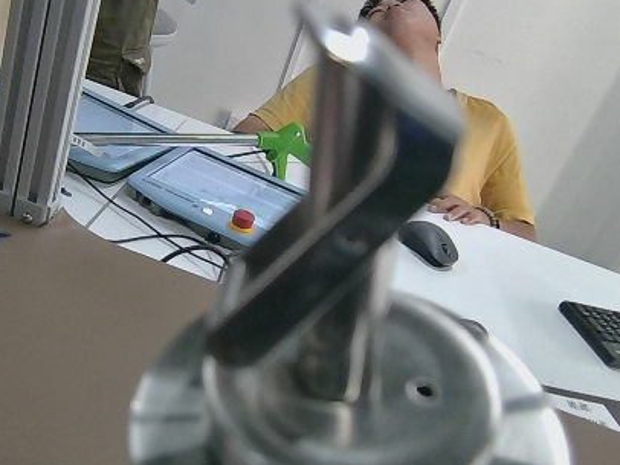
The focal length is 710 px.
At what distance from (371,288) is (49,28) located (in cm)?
48.0

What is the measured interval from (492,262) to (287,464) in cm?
110.1

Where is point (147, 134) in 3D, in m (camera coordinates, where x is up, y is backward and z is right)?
(0.142, -1.010, -0.235)

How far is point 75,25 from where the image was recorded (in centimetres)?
53.2

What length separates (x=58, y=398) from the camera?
0.46 m

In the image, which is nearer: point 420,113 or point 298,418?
point 420,113

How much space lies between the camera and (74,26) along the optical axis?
20.96 inches

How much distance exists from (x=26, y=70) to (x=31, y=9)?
48 millimetres

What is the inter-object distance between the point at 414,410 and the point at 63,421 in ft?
1.17

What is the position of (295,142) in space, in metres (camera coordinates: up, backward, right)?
(0.137, -1.084, -0.023)

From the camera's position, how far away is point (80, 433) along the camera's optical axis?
43.7 cm

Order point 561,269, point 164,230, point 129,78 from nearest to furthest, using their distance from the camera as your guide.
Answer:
1. point 164,230
2. point 561,269
3. point 129,78

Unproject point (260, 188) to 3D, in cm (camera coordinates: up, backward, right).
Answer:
(6.6, -105.1, -7.4)

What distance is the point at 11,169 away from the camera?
586 millimetres

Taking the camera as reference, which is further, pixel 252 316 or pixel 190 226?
pixel 190 226

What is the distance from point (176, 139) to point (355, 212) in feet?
2.94

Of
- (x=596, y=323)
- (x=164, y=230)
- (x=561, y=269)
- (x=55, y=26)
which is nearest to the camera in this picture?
(x=55, y=26)

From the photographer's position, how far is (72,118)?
1.903 ft

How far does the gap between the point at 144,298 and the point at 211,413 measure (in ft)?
1.51

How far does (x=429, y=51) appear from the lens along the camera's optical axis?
159.9 cm

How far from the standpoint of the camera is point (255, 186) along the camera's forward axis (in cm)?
105.2

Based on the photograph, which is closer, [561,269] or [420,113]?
[420,113]

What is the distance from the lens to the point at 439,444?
0.450ft
